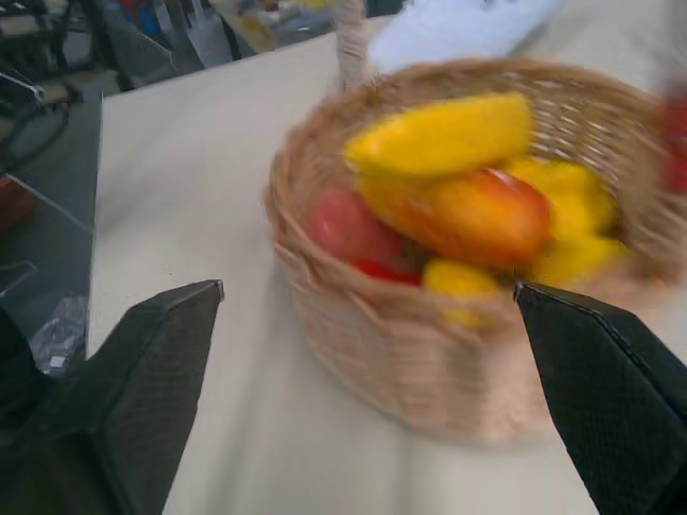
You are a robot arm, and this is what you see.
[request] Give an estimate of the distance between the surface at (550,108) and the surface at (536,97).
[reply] ~1.1 cm
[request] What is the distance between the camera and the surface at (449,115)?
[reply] ~20.6 cm
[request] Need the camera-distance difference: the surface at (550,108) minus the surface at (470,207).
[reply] ~5.7 cm
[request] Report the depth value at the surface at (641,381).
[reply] ~6.1 cm
